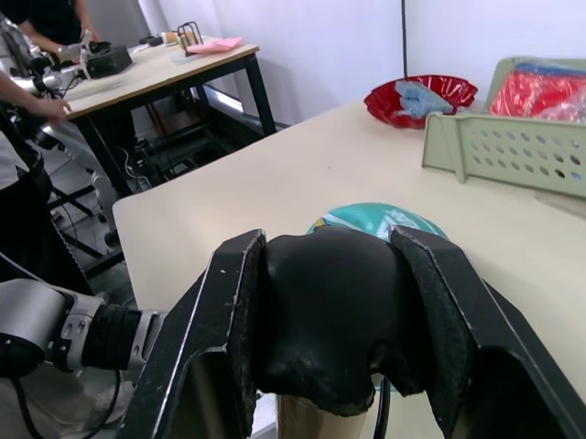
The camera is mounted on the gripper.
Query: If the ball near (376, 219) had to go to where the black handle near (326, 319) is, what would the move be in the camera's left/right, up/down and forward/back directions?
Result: 6.7 cm to the left, then 1.8 cm down, then 25.0 cm back
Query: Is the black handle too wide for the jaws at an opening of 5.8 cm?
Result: no
